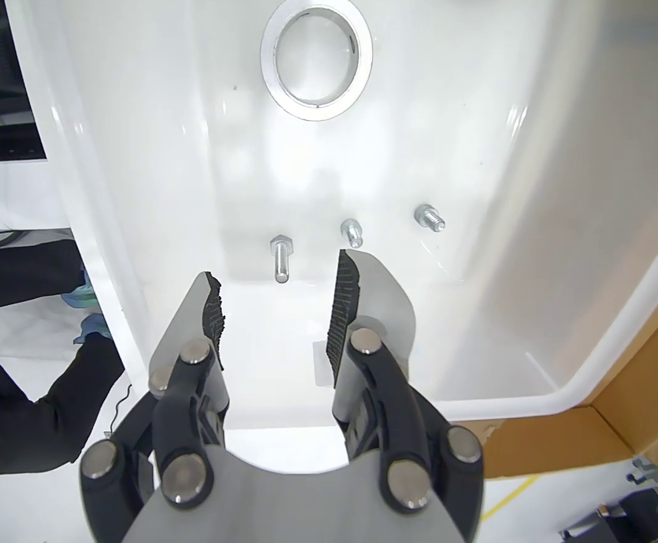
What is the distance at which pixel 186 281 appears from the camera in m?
0.196

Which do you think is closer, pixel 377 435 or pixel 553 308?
pixel 377 435

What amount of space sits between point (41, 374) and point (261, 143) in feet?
5.109

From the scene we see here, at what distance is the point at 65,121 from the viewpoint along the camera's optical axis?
136 millimetres

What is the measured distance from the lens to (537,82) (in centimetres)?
15.6

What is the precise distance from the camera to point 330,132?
0.518 ft

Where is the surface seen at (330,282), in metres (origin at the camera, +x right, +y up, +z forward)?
(-0.003, -0.008, 0.208)

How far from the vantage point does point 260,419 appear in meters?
0.131

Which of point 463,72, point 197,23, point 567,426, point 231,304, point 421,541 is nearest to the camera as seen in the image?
point 421,541

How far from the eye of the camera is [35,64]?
121mm

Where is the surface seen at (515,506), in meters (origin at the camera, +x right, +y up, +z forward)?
(1.704, -2.145, 2.659)

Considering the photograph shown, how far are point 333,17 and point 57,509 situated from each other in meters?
3.078

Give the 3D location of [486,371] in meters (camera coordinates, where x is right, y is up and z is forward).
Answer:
(0.085, -0.055, 0.167)

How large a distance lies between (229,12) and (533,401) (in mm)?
232

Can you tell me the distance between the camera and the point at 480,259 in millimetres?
210

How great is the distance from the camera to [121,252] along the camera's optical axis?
0.583 feet

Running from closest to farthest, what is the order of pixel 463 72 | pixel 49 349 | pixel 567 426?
pixel 463 72
pixel 567 426
pixel 49 349

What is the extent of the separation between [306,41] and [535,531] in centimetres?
489.7

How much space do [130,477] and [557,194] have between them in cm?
22.6

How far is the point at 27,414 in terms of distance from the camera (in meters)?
0.587

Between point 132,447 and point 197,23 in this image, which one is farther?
point 197,23

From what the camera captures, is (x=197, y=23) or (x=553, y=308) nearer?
(x=197, y=23)

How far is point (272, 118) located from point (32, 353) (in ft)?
4.832
